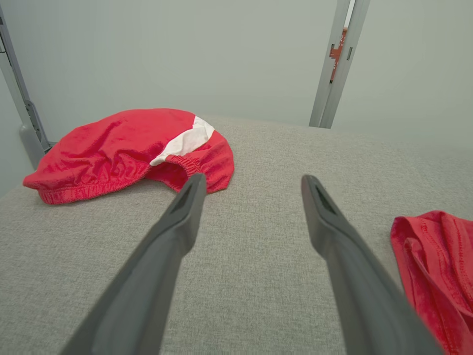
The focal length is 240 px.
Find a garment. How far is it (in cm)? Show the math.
Position in the image: (159, 144)
Opposite edges: (40, 160), (229, 147)
Size in the image = sqrt((229 - 40)^2 + (160 - 147)^2) = 189 px
Actual size: about 21.8 cm
Distance from the camera = focal length * actual size / size in the image = 240 * 21.8 / 189 = 27.7 cm
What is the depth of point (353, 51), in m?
0.681
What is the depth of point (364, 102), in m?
0.757
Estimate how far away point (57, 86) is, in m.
0.781
